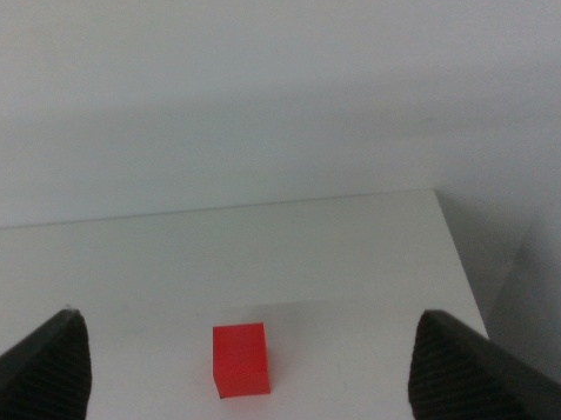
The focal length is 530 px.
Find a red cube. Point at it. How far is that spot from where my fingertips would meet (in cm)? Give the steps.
Where the fingertips would meet: at (250, 350), depth ≈ 11.9 cm
Red cube: at (240, 360), depth ≈ 49.5 cm
Ahead = object depth - fingertip depth = 49.5 - 11.9 = 37.6 cm
Right of the fingertips ≈ 1.1 cm
Down from the fingertips ≈ 11.0 cm
Distance = √(ahead² + right² + down²) = √(37.6² + 1.1² + 11.0²) = 39.2 cm
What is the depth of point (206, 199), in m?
0.67
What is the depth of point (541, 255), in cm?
70.6
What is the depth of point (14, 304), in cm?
61.5
